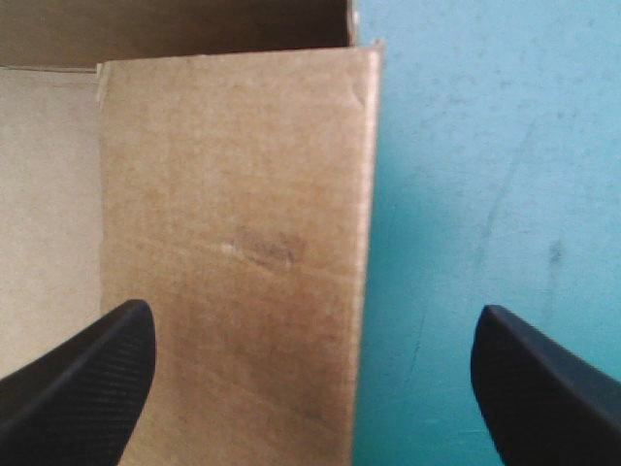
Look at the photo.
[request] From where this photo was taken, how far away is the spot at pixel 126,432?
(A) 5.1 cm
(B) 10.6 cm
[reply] (B)
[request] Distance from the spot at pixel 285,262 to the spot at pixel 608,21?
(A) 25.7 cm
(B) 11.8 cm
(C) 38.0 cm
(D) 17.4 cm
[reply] (D)
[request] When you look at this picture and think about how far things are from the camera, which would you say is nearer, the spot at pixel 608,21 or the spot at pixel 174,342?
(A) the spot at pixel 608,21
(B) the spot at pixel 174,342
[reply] (B)
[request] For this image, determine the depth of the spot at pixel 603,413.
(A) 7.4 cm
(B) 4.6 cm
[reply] (A)
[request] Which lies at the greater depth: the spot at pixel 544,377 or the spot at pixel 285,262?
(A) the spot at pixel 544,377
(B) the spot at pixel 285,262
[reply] (B)
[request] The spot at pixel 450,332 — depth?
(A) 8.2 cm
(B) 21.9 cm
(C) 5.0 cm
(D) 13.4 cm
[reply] (B)
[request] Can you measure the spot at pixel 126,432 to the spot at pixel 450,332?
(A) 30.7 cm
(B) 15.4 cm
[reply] (B)
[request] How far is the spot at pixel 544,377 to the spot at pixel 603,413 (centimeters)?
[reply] 1.5 cm
